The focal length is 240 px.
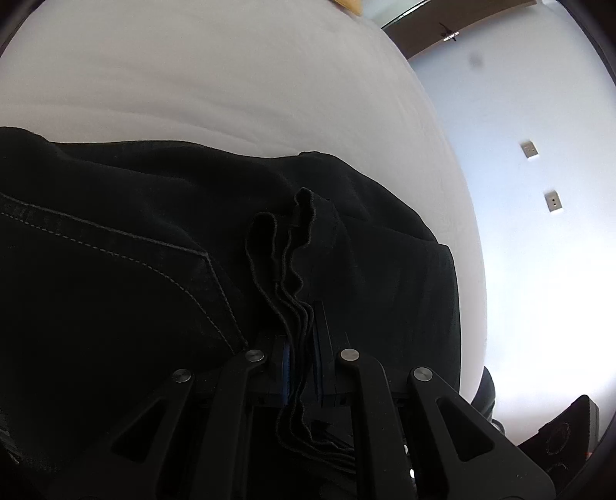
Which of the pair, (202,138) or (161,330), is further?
(202,138)

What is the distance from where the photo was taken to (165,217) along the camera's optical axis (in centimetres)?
9.7

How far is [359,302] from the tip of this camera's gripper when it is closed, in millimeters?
39

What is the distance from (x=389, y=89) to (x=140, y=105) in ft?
1.36

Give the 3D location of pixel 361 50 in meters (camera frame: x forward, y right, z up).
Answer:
(0.343, 0.118, 0.397)

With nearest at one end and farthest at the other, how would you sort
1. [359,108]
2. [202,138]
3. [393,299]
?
[202,138], [393,299], [359,108]

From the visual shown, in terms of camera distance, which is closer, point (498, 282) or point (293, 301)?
point (293, 301)

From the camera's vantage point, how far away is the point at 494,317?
94.9cm

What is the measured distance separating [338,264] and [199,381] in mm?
98

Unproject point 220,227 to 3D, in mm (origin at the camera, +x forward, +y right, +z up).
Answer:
(113, -41, 11)

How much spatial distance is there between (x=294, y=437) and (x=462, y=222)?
0.43m

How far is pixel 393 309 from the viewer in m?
0.16

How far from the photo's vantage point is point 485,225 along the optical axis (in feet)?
3.42

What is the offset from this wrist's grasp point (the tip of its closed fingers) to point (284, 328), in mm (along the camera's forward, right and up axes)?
(-35, -7, 1)

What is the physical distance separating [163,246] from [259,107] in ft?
0.39

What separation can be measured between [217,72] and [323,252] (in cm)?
15.2

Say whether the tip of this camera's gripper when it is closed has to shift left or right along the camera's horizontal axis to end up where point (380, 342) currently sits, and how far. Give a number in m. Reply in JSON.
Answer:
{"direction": "right", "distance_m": 0.054}

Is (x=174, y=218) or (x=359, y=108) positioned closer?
(x=174, y=218)

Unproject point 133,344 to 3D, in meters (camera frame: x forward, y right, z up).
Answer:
(0.075, -0.070, -0.040)

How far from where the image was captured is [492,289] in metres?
0.98

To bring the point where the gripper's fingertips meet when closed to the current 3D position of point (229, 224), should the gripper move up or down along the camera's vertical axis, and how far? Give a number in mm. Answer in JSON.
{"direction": "up", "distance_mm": 47}

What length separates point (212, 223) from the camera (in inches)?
4.41

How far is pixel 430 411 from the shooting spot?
0.152 feet

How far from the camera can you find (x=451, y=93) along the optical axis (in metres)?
1.19

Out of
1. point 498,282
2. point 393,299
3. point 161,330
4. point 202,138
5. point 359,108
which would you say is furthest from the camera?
point 498,282

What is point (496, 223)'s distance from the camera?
0.99 meters

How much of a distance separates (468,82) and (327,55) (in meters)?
1.68
